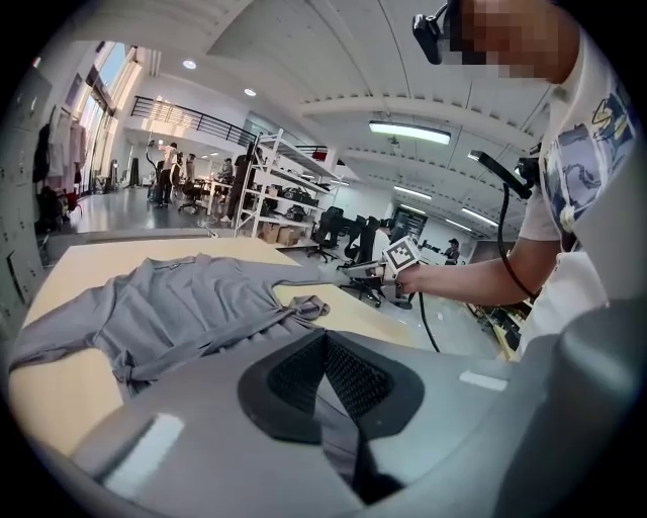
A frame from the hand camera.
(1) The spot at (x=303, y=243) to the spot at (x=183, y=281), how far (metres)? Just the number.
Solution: 3.1
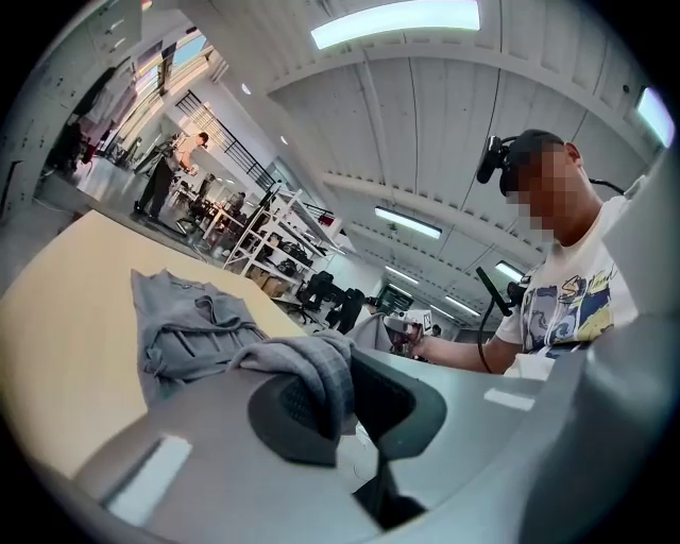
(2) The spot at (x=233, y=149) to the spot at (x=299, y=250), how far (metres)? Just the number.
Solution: 6.6
